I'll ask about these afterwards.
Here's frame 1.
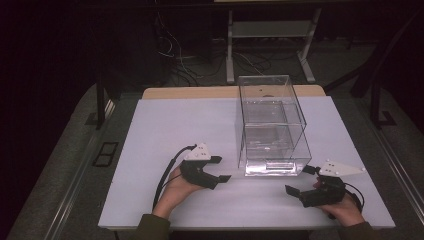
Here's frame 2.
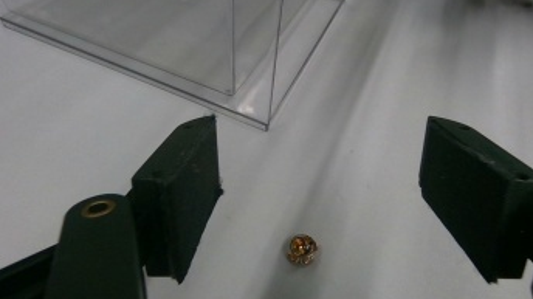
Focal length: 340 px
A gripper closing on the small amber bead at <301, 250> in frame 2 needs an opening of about 0.012m.
